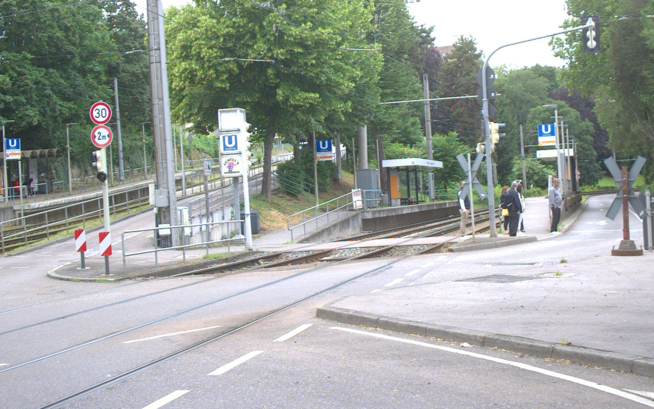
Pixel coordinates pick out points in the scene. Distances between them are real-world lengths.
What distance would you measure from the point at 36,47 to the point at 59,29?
173 cm

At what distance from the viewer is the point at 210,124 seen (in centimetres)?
4912

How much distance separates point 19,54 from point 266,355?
60.0 m

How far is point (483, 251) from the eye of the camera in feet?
95.1

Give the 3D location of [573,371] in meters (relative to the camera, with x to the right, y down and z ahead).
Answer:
(2.03, 1.36, 9.63)

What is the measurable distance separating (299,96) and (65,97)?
2655 cm

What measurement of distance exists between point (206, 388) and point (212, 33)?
123ft

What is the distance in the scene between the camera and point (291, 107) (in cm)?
4866

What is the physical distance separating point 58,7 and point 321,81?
26716 millimetres

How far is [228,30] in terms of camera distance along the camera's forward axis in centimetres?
4612

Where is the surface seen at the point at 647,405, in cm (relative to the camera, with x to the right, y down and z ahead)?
(223, 139, 815)

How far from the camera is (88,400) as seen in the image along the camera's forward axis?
29.7ft

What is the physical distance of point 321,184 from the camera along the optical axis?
64.2 metres

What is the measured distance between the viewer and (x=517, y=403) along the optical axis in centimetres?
836

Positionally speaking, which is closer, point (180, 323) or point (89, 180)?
point (180, 323)

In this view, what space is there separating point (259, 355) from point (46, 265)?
19391 mm

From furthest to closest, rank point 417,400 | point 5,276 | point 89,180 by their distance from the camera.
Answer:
point 89,180
point 5,276
point 417,400

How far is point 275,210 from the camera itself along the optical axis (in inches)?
1890

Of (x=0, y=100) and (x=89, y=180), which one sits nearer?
(x=0, y=100)

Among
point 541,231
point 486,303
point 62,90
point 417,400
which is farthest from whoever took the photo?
point 62,90

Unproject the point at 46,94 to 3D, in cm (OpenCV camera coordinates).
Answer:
(-1646, -644, 6855)

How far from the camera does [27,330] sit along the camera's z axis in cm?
1508

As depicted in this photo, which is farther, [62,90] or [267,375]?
[62,90]
